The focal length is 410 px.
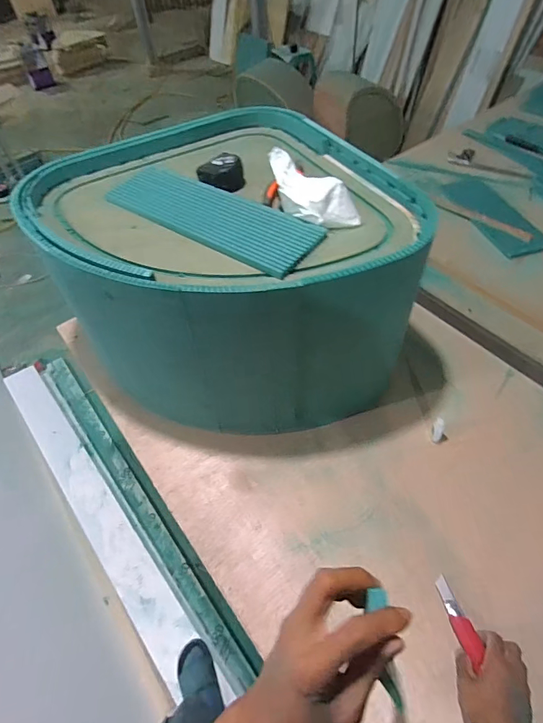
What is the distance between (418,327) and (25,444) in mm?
1727

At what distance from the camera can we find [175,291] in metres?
0.554

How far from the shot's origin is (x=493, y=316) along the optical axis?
3.324ft

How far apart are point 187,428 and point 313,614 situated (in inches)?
24.51

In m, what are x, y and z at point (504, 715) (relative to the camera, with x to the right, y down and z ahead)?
(0.275, 0.419, 0.483)

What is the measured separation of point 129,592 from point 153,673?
9.71 inches

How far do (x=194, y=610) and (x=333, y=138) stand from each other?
4.616 ft

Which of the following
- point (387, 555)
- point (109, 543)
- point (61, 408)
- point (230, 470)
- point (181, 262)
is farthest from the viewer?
point (61, 408)

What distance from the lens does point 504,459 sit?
0.788 meters

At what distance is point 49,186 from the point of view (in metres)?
0.765

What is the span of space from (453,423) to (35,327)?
88.85 inches

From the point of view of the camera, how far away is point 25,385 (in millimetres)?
1868

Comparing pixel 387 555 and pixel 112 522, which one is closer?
pixel 387 555

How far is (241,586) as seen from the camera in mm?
685

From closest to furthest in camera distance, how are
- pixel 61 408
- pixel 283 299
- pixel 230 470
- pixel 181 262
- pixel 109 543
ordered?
pixel 283 299, pixel 181 262, pixel 230 470, pixel 109 543, pixel 61 408

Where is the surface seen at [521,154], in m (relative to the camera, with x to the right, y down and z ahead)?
(0.894, -0.741, 1.464)

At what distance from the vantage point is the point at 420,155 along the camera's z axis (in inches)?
61.43

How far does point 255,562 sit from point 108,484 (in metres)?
1.098

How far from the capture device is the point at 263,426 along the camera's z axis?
2.713ft

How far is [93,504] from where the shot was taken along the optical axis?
1540 mm

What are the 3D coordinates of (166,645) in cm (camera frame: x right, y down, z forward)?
(-32.5, 88.2, 126.8)

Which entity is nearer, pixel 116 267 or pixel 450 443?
pixel 116 267

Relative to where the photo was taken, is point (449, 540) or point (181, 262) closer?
point (181, 262)
